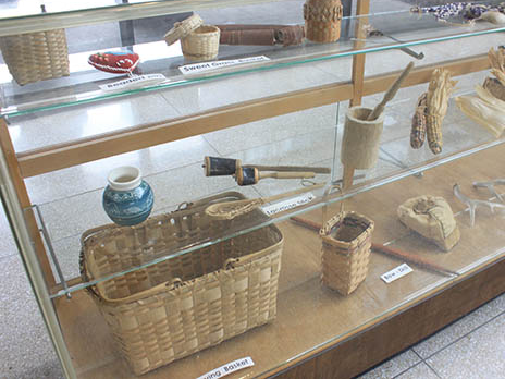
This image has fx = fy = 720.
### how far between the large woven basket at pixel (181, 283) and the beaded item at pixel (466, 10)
Around 108 cm

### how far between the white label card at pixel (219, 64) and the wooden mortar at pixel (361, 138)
Around 39 cm

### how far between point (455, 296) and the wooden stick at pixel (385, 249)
Around 24 cm

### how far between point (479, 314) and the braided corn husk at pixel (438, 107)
Around 67 cm

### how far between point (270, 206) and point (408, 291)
Around 53 cm

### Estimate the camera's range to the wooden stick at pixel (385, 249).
Around 211 cm

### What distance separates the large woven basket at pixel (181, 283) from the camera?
Around 161 cm

